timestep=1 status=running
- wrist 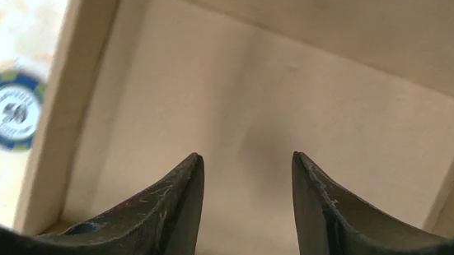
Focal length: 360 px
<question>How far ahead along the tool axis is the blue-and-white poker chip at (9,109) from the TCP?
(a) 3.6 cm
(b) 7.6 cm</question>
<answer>(a)</answer>
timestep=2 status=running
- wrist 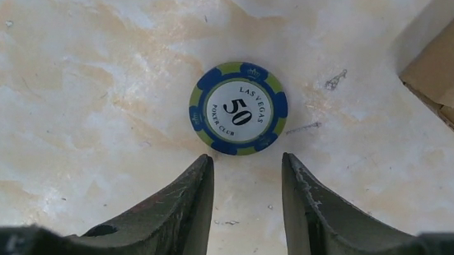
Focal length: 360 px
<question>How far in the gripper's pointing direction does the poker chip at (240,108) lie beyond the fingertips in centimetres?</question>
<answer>1.3 cm</answer>
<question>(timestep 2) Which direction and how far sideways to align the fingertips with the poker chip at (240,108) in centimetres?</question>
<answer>0.3 cm to the left</answer>
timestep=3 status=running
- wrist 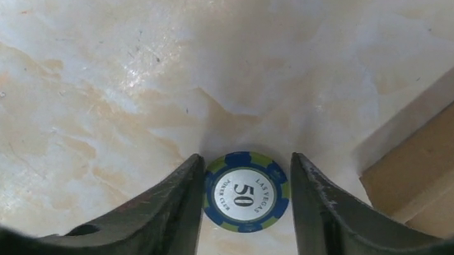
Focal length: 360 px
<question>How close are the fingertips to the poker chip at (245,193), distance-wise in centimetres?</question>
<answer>1.4 cm</answer>
